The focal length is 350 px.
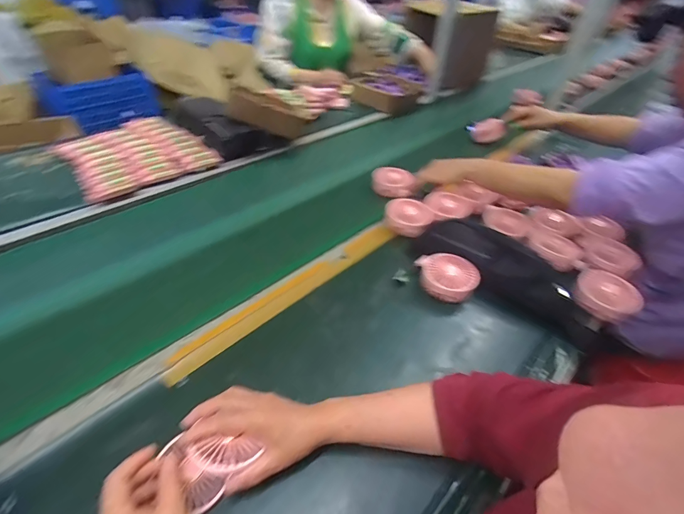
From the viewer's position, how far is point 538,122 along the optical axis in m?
0.974

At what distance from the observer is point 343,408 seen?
0.424 m

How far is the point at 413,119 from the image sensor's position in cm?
126.4

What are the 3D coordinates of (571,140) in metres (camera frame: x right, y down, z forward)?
(0.696, -0.353, 1.067)

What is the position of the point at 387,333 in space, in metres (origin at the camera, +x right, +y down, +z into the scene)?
(0.071, 0.120, 0.549)

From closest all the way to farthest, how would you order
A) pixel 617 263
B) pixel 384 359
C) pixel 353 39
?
pixel 384 359, pixel 617 263, pixel 353 39

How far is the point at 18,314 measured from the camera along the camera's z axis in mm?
557

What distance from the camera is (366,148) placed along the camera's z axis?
1265mm

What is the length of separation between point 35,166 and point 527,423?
1.136 metres

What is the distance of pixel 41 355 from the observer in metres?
0.555

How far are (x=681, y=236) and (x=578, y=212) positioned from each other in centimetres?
16.9

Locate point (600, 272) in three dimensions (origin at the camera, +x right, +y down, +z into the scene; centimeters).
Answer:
(46.8, 2.8, 63.7)

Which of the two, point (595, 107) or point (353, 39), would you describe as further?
point (353, 39)

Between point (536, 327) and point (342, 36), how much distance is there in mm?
1495

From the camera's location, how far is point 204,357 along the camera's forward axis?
19.99 inches

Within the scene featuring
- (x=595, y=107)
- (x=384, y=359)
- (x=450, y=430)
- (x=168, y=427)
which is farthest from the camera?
(x=595, y=107)

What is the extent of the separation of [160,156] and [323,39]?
1.014m

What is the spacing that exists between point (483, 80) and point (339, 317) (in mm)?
1726

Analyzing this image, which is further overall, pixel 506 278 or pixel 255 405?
pixel 506 278

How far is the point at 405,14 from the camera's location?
164.2 cm

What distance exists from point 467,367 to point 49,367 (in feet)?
2.134

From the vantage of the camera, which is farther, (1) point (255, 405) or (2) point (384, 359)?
(2) point (384, 359)

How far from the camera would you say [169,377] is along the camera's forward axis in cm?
48.0
